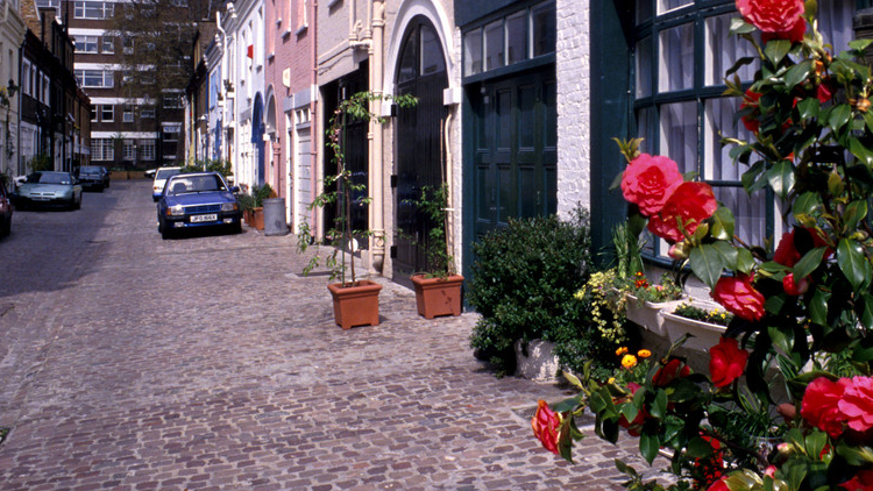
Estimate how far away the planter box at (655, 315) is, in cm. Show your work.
Opposite edges: (626, 296), (678, 303)
True size: about 31.8 cm
Size in the image = sqrt((678 - 626)^2 + (303 - 296)^2) = 52 px
Focal length: about 860 px
Distance from the camera = focal length * true size / size in the image = 860 * 31.8 / 52 = 525.9 cm
